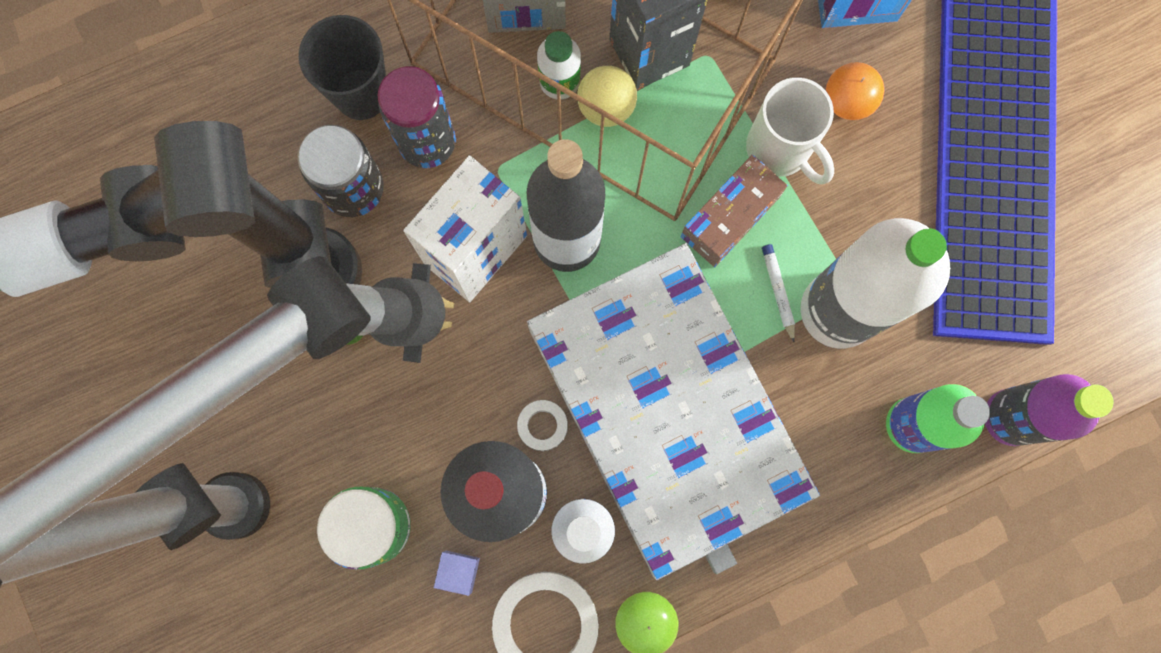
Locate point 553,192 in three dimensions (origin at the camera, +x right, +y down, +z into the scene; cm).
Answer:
(-2.5, -12.2, 100.6)

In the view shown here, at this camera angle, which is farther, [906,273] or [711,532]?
[711,532]

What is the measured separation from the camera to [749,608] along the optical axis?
6.040 feet

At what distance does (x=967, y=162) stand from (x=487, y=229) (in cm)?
56.1

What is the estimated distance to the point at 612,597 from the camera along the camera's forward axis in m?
1.179

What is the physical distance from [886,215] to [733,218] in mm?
190

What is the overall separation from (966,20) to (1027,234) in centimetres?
25.8

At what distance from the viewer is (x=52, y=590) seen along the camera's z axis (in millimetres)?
1177

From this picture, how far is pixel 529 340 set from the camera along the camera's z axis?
4.010 feet

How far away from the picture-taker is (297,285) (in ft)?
2.680

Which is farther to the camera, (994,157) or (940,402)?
(994,157)

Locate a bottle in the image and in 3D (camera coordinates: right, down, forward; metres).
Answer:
[876, 283], at (0.263, -0.038, 0.979)

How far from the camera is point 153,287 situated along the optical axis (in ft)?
4.031

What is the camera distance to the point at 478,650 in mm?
1170

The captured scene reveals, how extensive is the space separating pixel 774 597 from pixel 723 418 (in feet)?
2.627

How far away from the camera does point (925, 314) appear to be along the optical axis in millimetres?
1230

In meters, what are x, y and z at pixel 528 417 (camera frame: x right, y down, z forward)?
(-0.056, 0.098, 1.190)

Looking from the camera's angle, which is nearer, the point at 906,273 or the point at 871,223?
the point at 906,273
